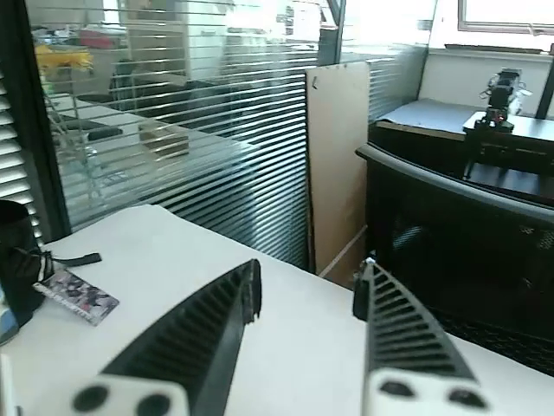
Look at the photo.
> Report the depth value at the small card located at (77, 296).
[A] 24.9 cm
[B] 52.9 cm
[B] 52.9 cm
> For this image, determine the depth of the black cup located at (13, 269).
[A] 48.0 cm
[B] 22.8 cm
[A] 48.0 cm
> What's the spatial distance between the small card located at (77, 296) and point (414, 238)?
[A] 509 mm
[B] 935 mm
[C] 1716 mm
[A] 509 mm
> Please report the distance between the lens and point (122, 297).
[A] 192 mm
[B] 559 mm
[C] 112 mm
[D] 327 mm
[B] 559 mm
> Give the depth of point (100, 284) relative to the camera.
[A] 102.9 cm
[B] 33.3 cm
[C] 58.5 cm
[C] 58.5 cm
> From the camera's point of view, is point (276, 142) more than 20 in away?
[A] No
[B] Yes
[B] Yes
